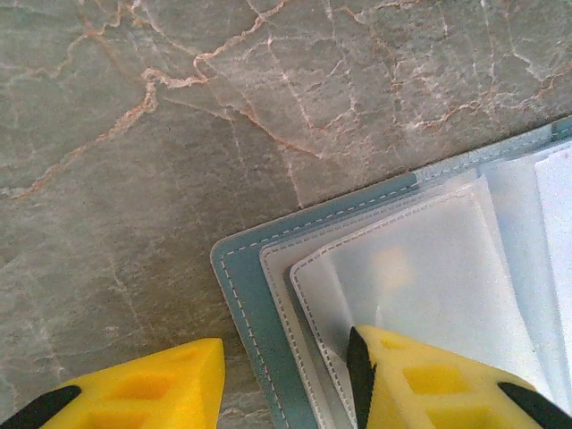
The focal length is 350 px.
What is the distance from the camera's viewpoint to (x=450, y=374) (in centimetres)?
6.8

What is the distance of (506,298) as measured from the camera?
0.103 meters

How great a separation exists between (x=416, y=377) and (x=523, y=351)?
0.060m

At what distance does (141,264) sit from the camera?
8.8cm

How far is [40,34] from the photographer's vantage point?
0.076m

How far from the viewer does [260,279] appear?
9.3cm

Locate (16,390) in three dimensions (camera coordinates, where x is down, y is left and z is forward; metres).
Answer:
(0.044, 0.067, 0.088)

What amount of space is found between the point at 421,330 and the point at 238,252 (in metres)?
0.057

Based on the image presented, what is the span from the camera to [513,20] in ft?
0.311

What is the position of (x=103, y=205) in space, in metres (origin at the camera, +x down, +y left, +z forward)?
(-0.002, 0.043, 0.084)

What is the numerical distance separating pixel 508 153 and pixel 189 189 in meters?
0.088

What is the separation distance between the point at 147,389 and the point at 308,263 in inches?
1.87

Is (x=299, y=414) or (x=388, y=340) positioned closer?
(x=388, y=340)

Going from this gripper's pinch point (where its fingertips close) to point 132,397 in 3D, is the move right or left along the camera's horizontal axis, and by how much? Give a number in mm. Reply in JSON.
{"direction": "left", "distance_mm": 32}

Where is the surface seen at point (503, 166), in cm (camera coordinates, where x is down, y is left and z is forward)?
(-1.4, -6.2, 9.7)

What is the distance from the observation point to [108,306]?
0.291 ft

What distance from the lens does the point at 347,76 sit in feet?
0.293

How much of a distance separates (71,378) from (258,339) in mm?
49

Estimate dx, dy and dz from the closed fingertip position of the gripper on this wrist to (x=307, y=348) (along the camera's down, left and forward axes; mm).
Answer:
(2, -6, 4)

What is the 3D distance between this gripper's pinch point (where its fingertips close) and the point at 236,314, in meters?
0.016

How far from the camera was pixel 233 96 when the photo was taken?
85mm

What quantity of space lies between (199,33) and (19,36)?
38mm

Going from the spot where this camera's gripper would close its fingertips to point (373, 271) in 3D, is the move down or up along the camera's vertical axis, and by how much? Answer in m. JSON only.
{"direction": "up", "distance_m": 0.019}
